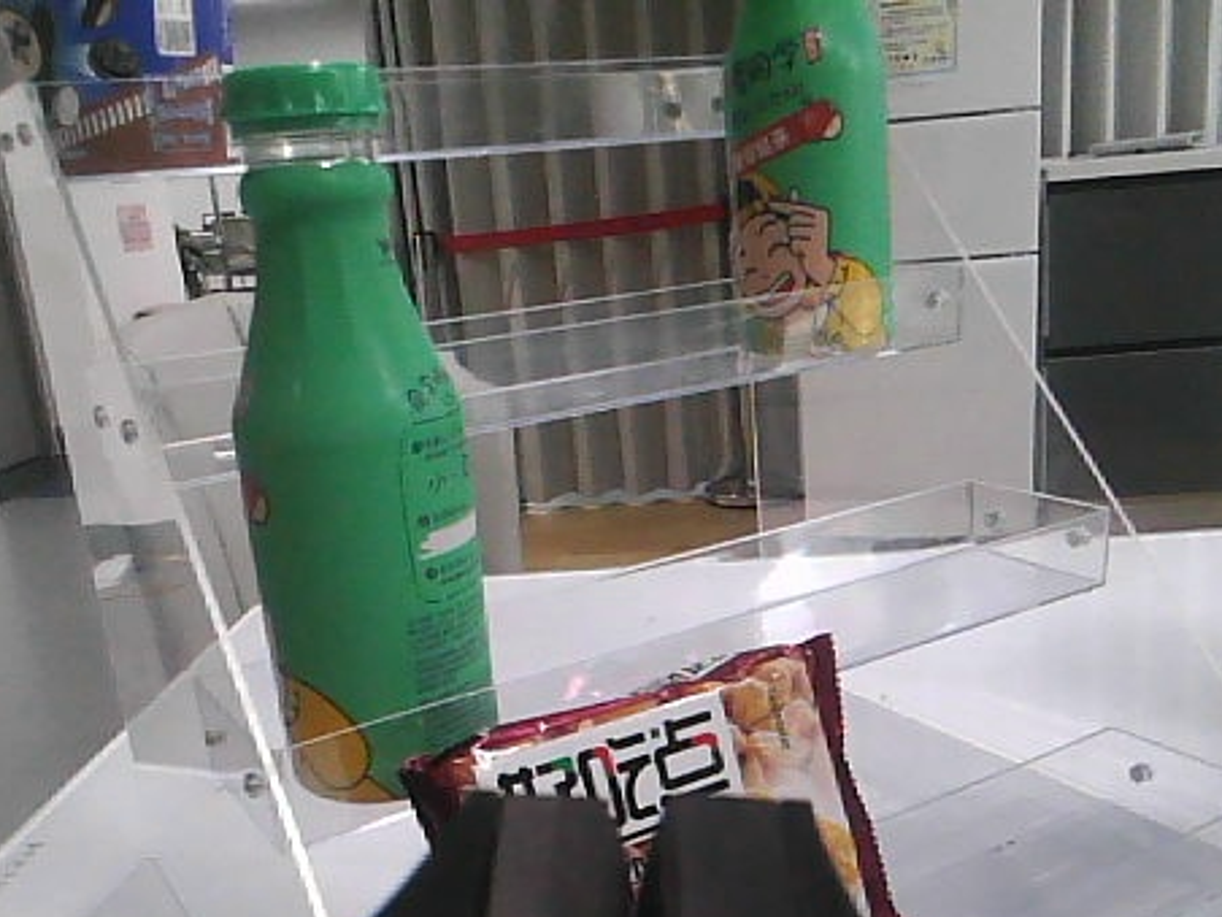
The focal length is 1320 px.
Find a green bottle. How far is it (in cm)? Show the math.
Position in the image: (347, 461)
Endpoints: (299, 65), (400, 794)
Apparent span = sqrt((400 - 299)**2 + (794 - 65)**2) = 736 px
Physical span ~ 19.9 cm
Depth = focal length * physical span / apparent span = 1320 * 19.9 / 736 = 35.7 cm
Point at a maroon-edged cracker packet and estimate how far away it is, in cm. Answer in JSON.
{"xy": [706, 761], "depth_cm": 38.8}
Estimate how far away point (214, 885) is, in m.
0.562
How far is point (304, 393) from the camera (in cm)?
36.0
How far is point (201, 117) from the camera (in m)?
0.464
